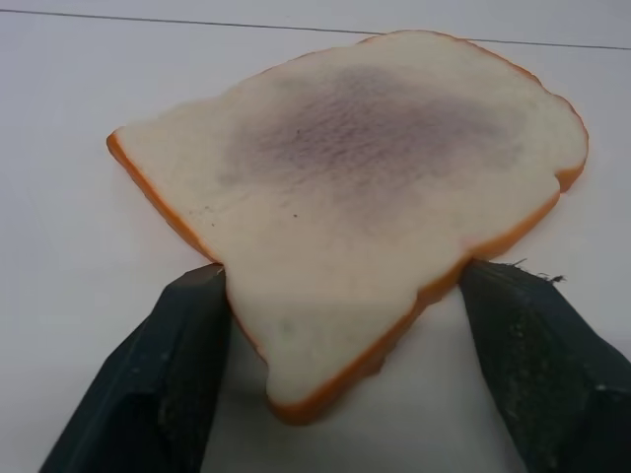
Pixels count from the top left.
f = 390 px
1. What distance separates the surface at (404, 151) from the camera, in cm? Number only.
10.9
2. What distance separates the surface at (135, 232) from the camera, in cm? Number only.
10.0
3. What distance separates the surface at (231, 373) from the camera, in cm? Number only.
8.4
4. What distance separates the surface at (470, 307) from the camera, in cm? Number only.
9.2
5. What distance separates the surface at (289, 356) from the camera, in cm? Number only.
7.8
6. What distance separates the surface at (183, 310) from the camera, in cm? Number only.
6.9
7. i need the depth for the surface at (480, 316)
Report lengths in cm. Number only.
8.7
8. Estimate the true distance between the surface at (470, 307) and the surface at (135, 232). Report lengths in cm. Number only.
8.5
